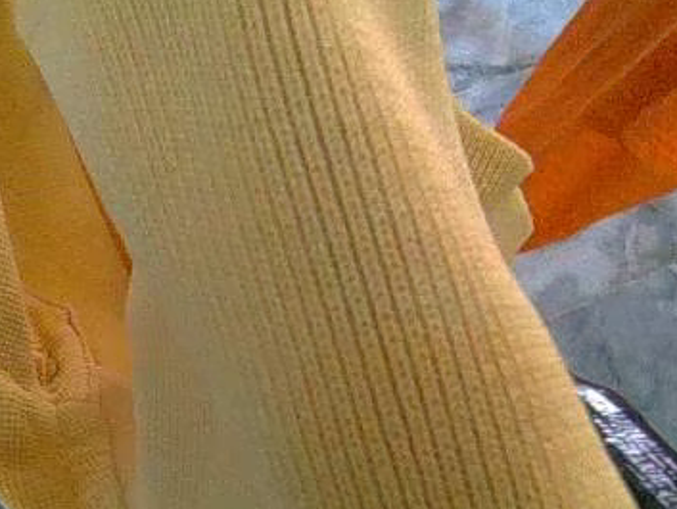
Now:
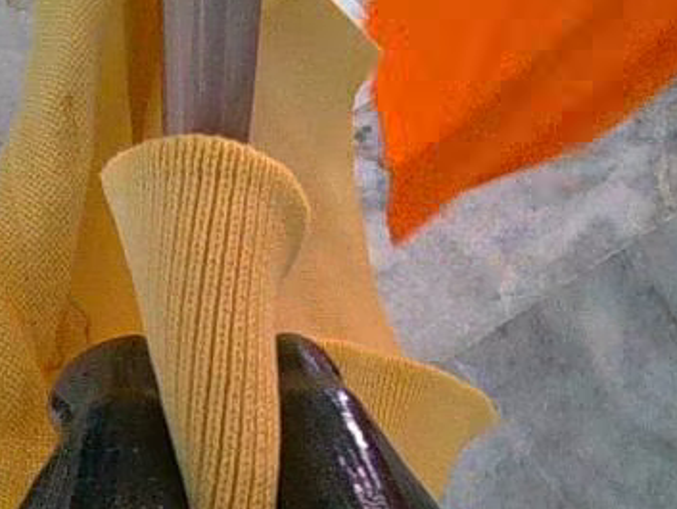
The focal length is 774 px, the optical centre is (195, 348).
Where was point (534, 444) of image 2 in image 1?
hidden
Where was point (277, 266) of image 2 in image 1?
moved
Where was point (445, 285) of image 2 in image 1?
hidden
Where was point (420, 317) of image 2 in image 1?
hidden
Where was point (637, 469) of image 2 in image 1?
out of view
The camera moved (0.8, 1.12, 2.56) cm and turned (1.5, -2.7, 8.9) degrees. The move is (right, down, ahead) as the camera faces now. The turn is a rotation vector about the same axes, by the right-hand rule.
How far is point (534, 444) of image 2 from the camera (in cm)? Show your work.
Match in image 1: hidden, so can't triangulate
Estimated depth ≈ 79.0 cm
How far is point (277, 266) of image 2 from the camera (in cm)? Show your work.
Match in image 1: it moved, so can't triangulate
Estimated depth ≈ 7.6 cm
